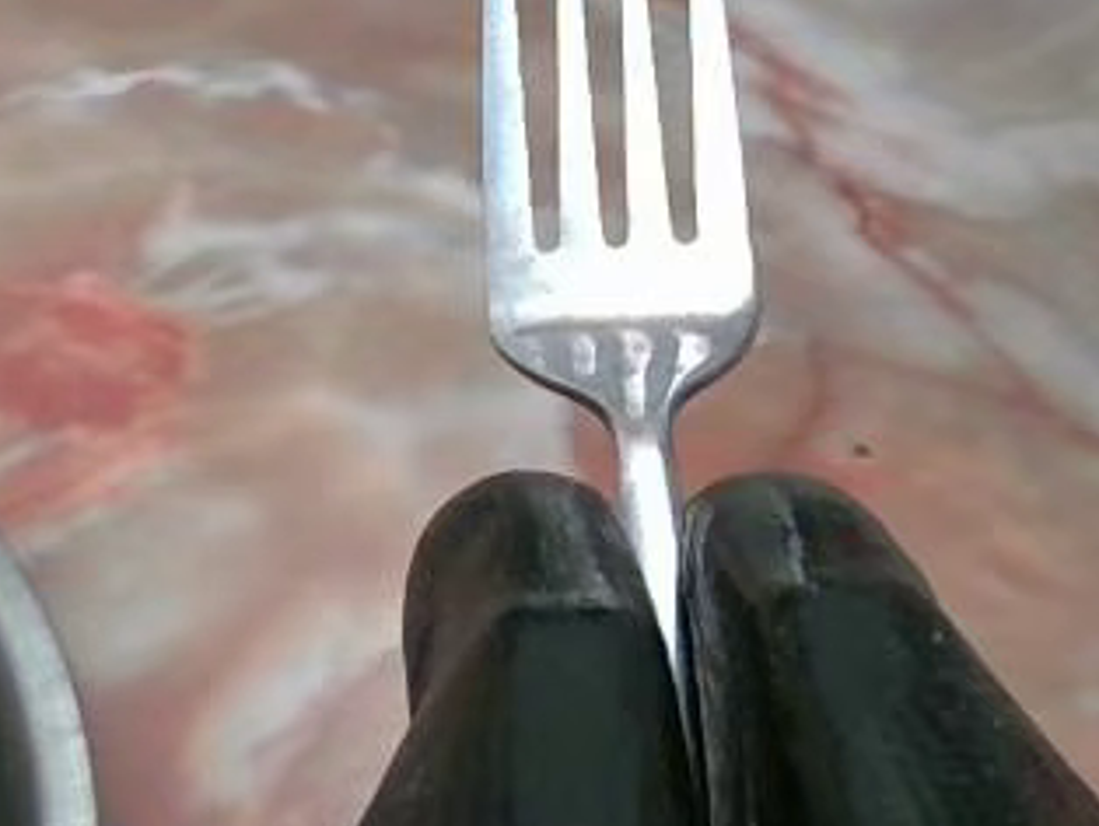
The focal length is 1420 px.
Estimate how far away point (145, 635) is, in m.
0.198
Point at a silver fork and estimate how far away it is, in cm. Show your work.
Position in the image: (631, 323)
Edge pixels: (487, 275), (749, 262)
Span in the image = √((749 - 487)² + (275 - 262)²) = 262 px
Real span ≈ 2.3 cm
Depth = focal length · real span / span in the image = 1420 · 2.3 / 262 = 12.5 cm
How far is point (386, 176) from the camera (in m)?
0.293
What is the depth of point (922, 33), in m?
0.382
